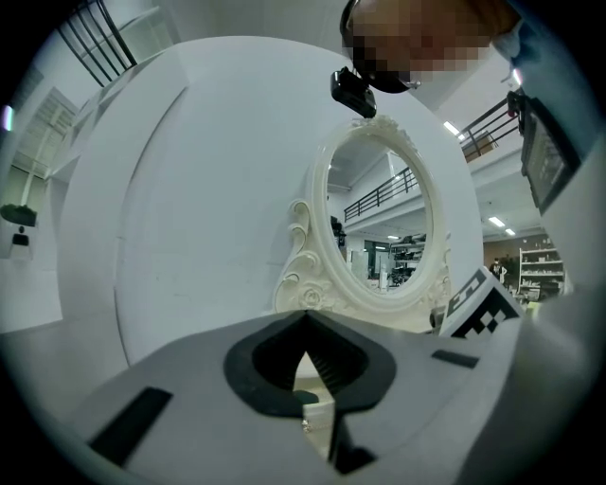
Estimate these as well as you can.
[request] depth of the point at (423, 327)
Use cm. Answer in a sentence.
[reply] From the lens, the point at (423, 327) is about 37.7 cm away.
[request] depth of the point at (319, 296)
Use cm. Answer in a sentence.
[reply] From the lens, the point at (319, 296) is about 34.1 cm away.
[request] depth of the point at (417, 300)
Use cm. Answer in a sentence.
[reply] From the lens, the point at (417, 300) is about 36.9 cm away.
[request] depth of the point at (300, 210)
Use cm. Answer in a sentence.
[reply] From the lens, the point at (300, 210) is about 34.8 cm away.
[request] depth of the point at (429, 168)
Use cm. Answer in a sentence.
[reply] From the lens, the point at (429, 168) is about 41.7 cm away.
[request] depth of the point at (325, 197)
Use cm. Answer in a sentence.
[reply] From the lens, the point at (325, 197) is about 34.8 cm away.
